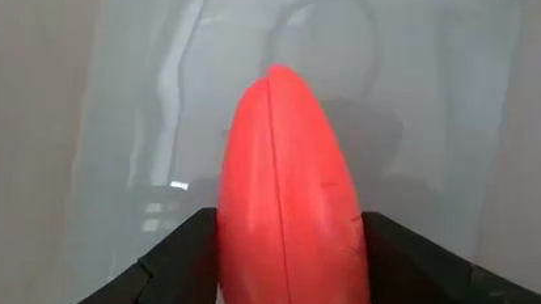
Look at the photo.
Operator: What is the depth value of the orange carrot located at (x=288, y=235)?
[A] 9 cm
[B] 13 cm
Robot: [A] 9 cm
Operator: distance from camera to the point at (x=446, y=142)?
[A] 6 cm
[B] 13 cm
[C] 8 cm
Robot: [B] 13 cm
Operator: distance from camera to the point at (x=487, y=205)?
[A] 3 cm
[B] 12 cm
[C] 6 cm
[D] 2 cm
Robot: [B] 12 cm
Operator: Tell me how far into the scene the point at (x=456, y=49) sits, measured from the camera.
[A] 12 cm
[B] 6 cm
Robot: [A] 12 cm
